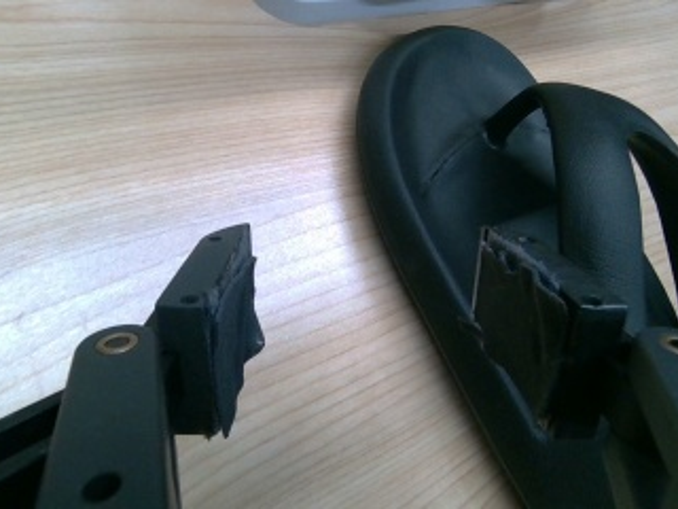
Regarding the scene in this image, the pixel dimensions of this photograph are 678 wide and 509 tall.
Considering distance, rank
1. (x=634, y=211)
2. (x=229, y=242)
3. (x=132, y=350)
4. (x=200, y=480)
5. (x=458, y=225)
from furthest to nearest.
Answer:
(x=458, y=225) → (x=634, y=211) → (x=200, y=480) → (x=229, y=242) → (x=132, y=350)

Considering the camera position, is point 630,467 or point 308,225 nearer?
point 630,467

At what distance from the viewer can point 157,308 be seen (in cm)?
7.0

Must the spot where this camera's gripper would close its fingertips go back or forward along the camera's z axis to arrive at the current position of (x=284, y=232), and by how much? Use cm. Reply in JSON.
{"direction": "forward", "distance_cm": 5.4}

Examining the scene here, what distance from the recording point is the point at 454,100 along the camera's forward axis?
199 mm

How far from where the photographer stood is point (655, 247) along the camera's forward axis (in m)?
0.248

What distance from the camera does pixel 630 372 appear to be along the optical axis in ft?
0.238

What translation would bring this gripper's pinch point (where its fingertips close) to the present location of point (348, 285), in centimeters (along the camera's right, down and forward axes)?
(-0.2, 0.5, 5.7)

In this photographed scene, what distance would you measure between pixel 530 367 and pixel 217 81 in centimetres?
15.0

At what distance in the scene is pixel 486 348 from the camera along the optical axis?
113mm

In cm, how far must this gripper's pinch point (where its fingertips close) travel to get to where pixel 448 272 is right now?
5.7

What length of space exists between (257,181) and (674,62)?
0.320 m

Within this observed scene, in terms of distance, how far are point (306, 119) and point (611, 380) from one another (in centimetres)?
14.5

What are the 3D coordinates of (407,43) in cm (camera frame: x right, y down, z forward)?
(2.9, -9.0, 19.7)

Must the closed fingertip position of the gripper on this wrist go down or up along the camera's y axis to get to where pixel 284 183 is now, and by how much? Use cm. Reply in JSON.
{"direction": "up", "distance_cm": 3.3}

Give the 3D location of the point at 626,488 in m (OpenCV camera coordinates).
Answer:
(0.042, 0.034, 0.069)

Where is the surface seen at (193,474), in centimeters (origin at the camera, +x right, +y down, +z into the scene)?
(-4.2, 6.4, 13.1)

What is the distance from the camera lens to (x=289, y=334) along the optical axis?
0.155m

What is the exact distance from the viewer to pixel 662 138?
0.565 ft

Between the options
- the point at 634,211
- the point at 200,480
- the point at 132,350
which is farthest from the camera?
the point at 634,211

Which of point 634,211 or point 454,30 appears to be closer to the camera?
point 634,211

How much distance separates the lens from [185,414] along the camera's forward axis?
0.242 ft

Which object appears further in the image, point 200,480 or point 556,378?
point 200,480

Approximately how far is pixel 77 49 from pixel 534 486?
0.715 feet

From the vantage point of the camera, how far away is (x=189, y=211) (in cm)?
15.5

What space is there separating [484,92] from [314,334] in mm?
133

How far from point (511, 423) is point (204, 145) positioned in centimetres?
14.3
